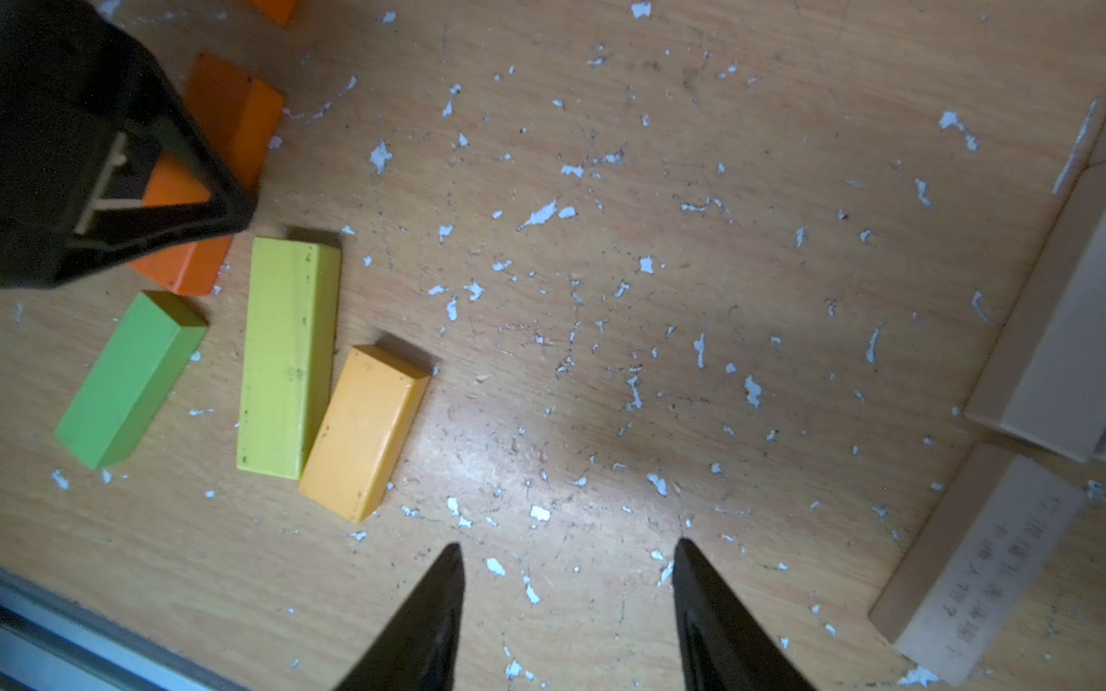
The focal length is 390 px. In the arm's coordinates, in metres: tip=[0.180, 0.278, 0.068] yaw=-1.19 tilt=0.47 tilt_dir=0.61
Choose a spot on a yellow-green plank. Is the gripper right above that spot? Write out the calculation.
Yellow-green plank: at (291, 359)
Where the gripper would land: (576, 476)
Error right in the picture ≈ -0.113 m
Error up in the picture ≈ 0.044 m
Picture right, in the arm's axes = (cos(yaw), sin(yaw)) = (cos(-1.19), sin(-1.19)) = (0.372, -0.928)
Picture up, in the arm's axes = (-sin(yaw), cos(yaw)) = (0.928, 0.372)
Move = error right * picture right + error up * picture up = -0.113 * (0.372, -0.928) + 0.044 * (0.928, 0.372) = (-0.001, 0.121) m
Target = tip + move = (0.180, 0.278) + (-0.001, 0.121) = (0.179, 0.399) m
Length of the move = sqrt((-0.001)^2 + 0.121^2) = 0.121 m
Lined up (within 0.02 m)? 0.121 >= 0.02, so no
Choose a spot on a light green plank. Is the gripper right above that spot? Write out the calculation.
Light green plank: at (132, 383)
Where the gripper would land: (576, 476)
Error right in the picture ≈ -0.190 m
Error up in the picture ≈ 0.033 m
Picture right, in the arm's axes = (cos(yaw), sin(yaw)) = (cos(-1.19), sin(-1.19)) = (0.372, -0.928)
Picture up, in the arm's axes = (-sin(yaw), cos(yaw)) = (0.928, 0.372)
Move = error right * picture right + error up * picture up = -0.190 * (0.372, -0.928) + 0.033 * (0.928, 0.372) = (-0.040, 0.189) m
Target = tip + move = (0.180, 0.278) + (-0.040, 0.189) = (0.140, 0.467) m
Length of the move = sqrt((-0.040)^2 + 0.189^2) = 0.193 m
Lined up (within 0.02 m)? 0.193 >= 0.02, so no
